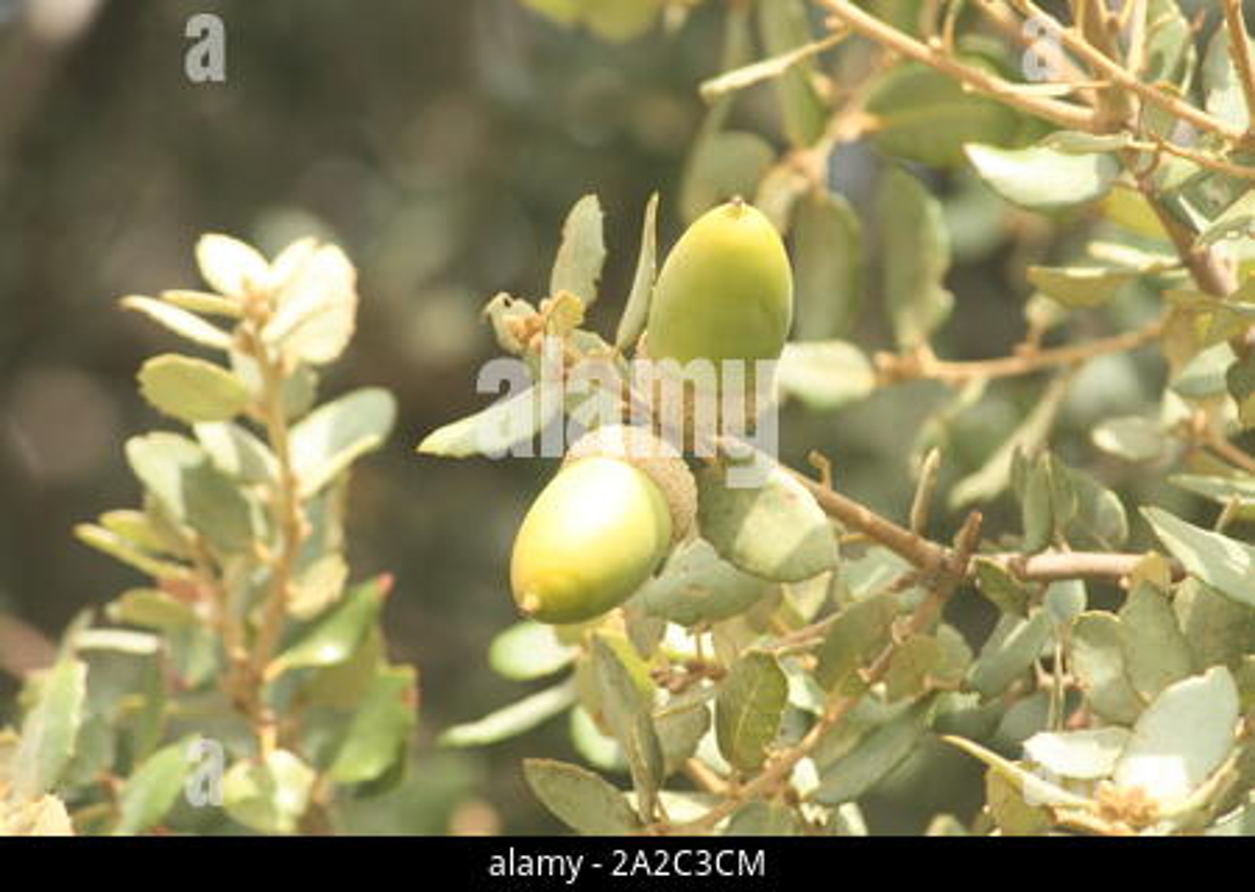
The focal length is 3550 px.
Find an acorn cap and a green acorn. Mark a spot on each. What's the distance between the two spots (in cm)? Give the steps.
Acorn cap: at (648, 464), depth ≈ 40.8 cm
Green acorn: at (601, 525), depth ≈ 39.6 cm
Difference in the image plane ≈ 0.9 cm
Depth difference = 40.8 − 39.6 = 1.2 cm
Straight-line distance = √(difference in the image plane² + depth difference²) = √(0.9² + 1.2²) = 1.5 cm
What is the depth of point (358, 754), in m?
0.54
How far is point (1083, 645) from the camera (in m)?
0.44
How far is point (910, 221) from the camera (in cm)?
58.1
